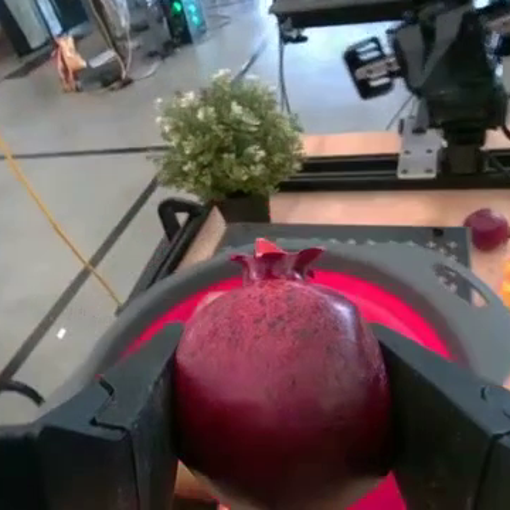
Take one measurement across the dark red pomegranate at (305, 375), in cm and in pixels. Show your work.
True span ~ 4.0 cm
Edge pixels: (176, 375), (387, 375)
Span in the image = 387 - 176 = 211 px
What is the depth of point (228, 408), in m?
0.078
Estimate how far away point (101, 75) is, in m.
4.897
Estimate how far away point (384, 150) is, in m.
0.750
